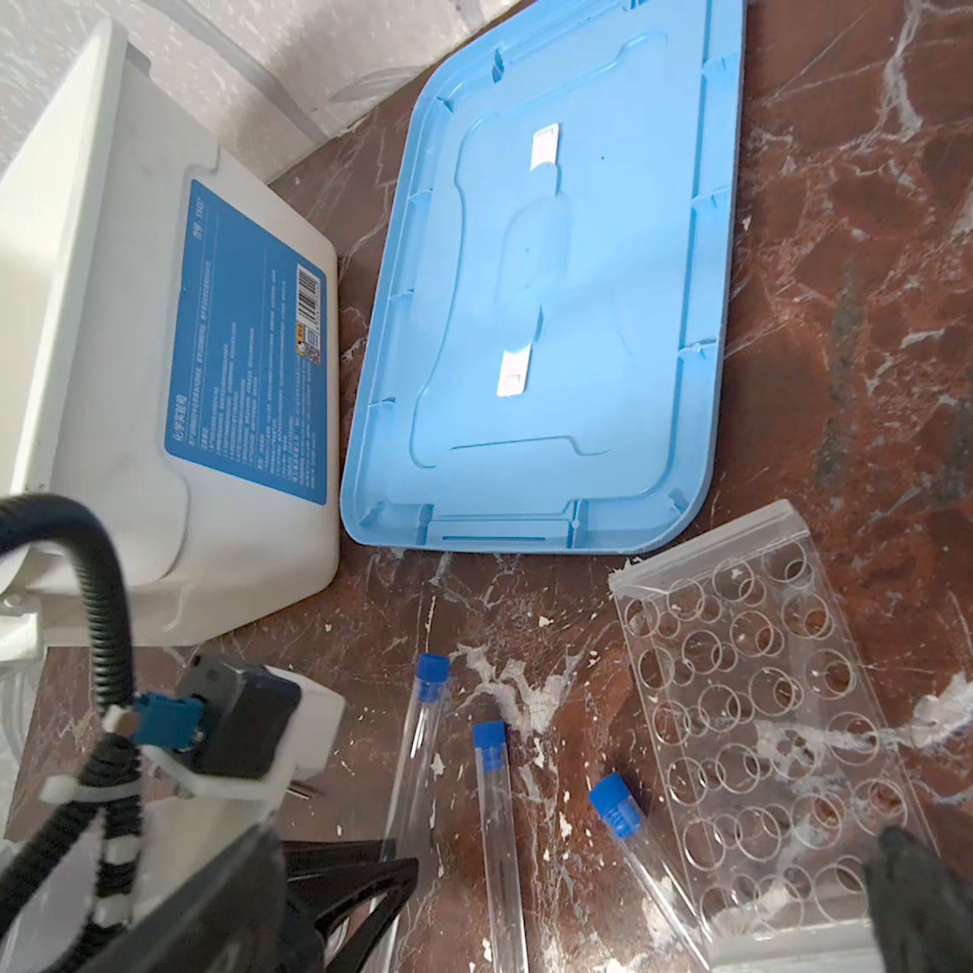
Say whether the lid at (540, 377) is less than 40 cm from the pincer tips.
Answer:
Yes
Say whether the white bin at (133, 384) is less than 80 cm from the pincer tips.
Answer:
Yes
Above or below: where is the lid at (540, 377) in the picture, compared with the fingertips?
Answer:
Above
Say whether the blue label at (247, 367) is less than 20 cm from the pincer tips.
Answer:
No
